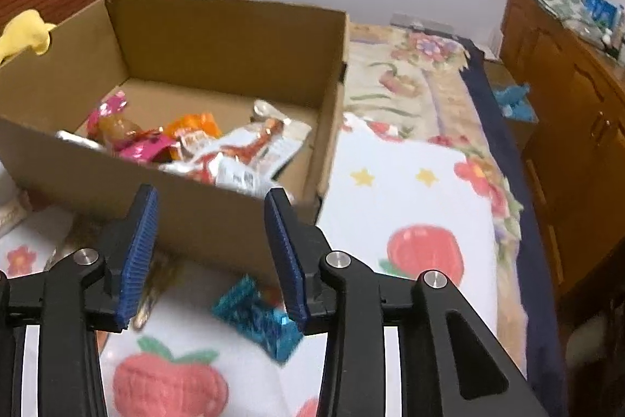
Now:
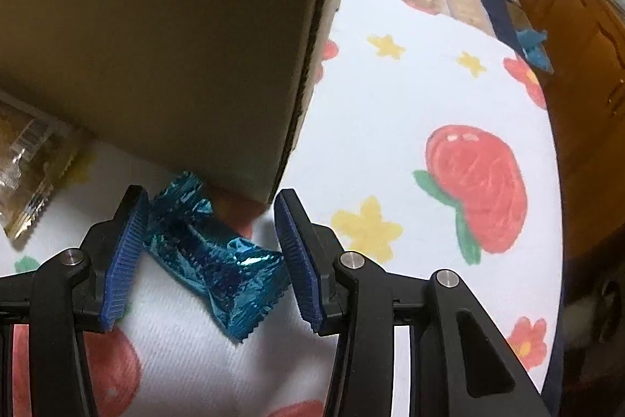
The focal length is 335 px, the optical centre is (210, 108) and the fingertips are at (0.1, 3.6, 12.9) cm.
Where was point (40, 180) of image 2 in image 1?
[151, 288]
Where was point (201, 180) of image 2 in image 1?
[253, 280]
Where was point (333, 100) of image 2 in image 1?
[327, 222]
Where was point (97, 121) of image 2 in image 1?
[179, 245]
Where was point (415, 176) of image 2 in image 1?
[380, 263]
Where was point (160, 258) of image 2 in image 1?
[236, 326]
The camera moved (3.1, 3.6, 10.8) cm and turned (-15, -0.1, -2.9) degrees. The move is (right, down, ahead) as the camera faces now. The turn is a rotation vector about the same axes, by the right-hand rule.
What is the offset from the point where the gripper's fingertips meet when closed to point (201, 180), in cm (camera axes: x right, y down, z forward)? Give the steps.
In image 1: (253, 280)
Lens distortion: too large to triangulate
Depth ≈ 13.9 cm
Right of the camera = (x - centre x) × depth / focal length = (201 - 210) × 13.9 / 335 = -0.4 cm
Down from the camera = (y - centre y) × depth / focal length = (180 - 108) × 13.9 / 335 = 3.0 cm
From the fingertips = (right, down, depth) - fingertips = (-0.4, 3.0, 13.9) - (0.1, 3.6, 12.9) = (-0.5, -0.6, 1.0) cm
Between the fingers? maybe
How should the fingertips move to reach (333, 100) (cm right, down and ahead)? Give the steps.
In image 1: (327, 222)
Lens distortion: too large to triangulate
Depth ≈ 16.9 cm
Right of the camera ≈ 6.5 cm
Down from the camera ≈ -0.4 cm
From the fingertips = (right, down, depth) - fingertips = (6.5, -0.4, 16.9) - (0.1, 3.6, 12.9) = (6.4, -4.0, 4.0) cm
Between the fingers? no
